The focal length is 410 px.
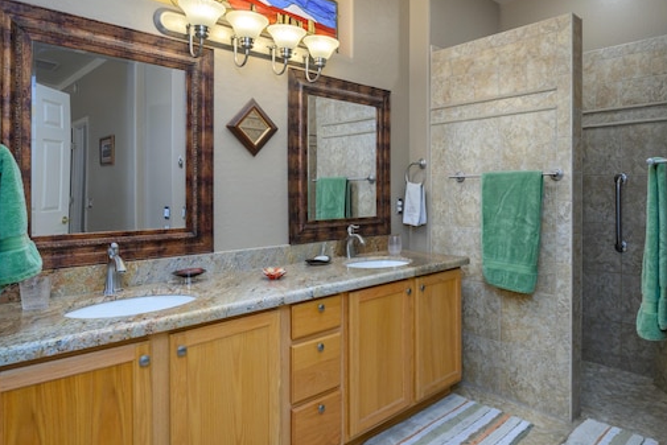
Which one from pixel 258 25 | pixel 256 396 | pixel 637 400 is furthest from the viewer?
pixel 637 400

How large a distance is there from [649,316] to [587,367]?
1.66 metres

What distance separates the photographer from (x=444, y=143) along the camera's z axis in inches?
107

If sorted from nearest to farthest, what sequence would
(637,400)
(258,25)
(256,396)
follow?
(256,396) → (258,25) → (637,400)

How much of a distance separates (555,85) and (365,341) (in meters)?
1.72

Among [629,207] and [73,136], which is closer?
[73,136]

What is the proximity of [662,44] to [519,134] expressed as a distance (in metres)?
1.20

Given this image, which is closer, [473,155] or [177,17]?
[177,17]

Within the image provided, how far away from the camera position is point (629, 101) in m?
2.64

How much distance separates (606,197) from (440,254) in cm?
131

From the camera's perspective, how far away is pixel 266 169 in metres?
2.22

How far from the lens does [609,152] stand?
9.12ft

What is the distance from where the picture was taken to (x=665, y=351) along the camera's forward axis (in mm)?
2485

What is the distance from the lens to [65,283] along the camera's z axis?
1.69 meters

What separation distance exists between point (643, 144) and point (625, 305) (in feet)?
3.70

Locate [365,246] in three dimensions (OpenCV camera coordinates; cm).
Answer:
(21, 15, 267)

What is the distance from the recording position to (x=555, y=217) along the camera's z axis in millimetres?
2244

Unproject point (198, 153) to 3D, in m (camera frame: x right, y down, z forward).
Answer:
(-0.62, -0.32, 1.98)

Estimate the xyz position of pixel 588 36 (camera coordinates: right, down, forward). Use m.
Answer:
(1.87, -1.37, 2.82)

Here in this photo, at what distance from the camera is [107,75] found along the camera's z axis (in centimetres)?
176

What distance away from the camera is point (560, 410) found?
7.45 feet

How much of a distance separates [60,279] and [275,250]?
0.93 metres

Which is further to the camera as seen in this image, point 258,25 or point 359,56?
point 359,56
